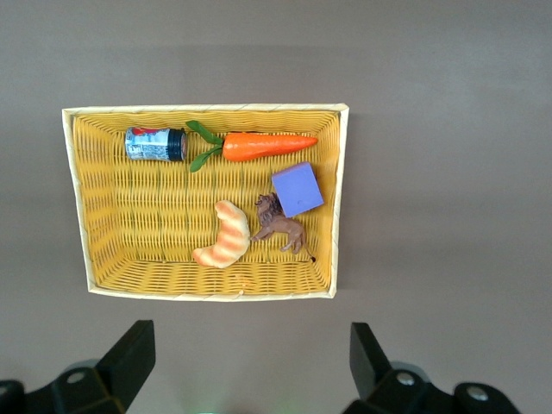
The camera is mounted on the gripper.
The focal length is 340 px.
[request] From the carrot toy at (x=260, y=144) to the yellow wicker basket at (x=338, y=198): what is the 3D move in camera-relative left/right, up/down and forward/back? Use millimetres. No need to be exact.
[reply] right by 112, down by 81, back by 17
[request] At a 600 millimeters opening, is the yellow wicker basket at (x=338, y=198) too wide for the gripper fingers?
[reply] no
